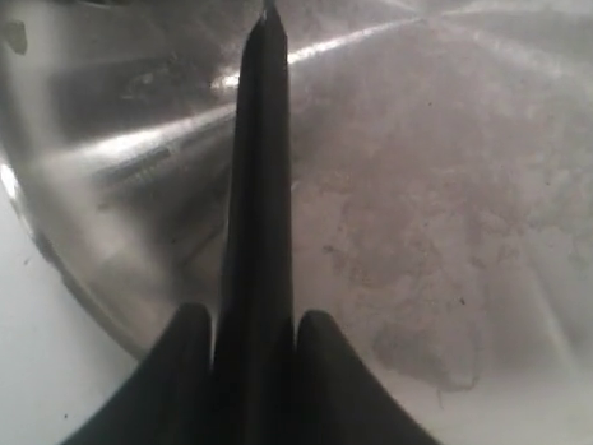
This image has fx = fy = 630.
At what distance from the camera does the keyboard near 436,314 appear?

I can't answer that: there isn't a keyboard in the photo.

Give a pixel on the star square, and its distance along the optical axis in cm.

I can't tell, because I don't see any star square.

Find the distance between the plate near 439,189 and the camera.

18.7 cm

How far do you reckon the spot at 406,287 is from the spot at 80,0?

12.9 cm

Now find how far the spot at 458,202 is from the spot at 198,245.

7.6 cm

